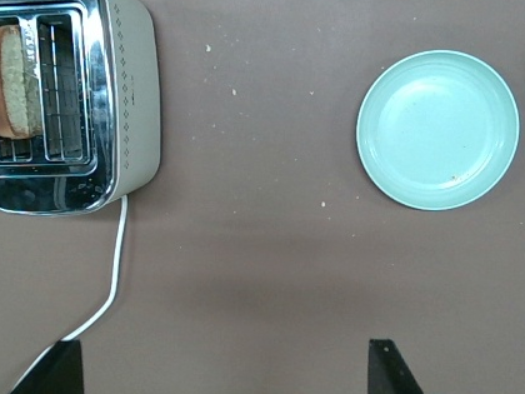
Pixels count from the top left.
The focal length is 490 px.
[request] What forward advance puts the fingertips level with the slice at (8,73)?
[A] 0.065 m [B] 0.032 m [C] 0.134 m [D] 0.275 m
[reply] [D]
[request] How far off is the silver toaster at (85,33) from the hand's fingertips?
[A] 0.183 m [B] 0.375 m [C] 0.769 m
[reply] [B]
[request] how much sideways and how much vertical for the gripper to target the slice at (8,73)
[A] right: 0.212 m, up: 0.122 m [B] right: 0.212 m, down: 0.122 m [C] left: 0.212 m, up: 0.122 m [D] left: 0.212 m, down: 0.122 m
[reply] [C]
